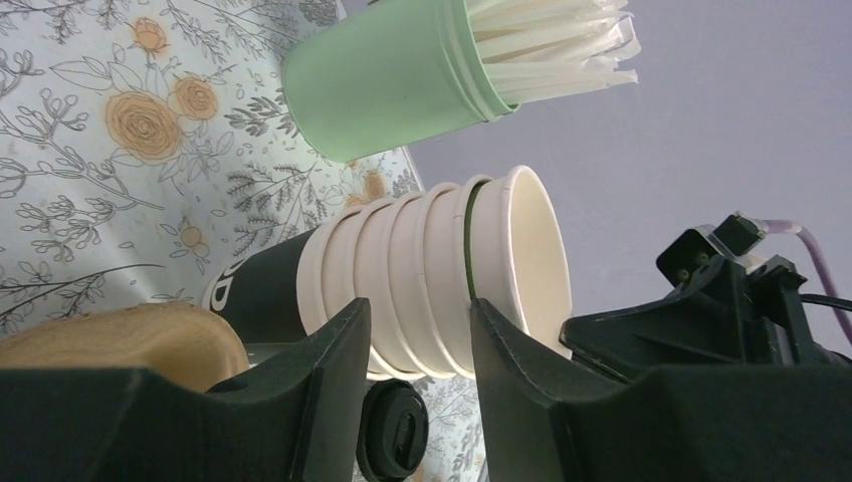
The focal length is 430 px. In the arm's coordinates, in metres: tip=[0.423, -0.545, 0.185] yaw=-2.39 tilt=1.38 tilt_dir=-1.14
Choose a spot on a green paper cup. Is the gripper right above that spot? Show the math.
Green paper cup: at (389, 85)
Going straight down, the gripper lands at: (226, 323)
Error right in the image ≈ 0.071 m
Error up in the image ≈ 0.169 m
Image right, in the arm's axes = (cos(yaw), sin(yaw)) = (cos(-2.39), sin(-2.39)) = (-0.731, -0.683)
Image up, in the arm's axes = (-sin(yaw), cos(yaw)) = (0.683, -0.731)
Move = error right · image right + error up · image up = 0.071 · (-0.731, -0.683) + 0.169 · (0.683, -0.731) = (0.064, -0.172) m
Goal = tip + move = (0.423, -0.545) + (0.064, -0.172) = (0.487, -0.717) m
Distance to move = √(0.064² + (-0.172)²) = 0.184 m
Lined up (within 0.02 m)? 0.184 ≥ 0.02, so no
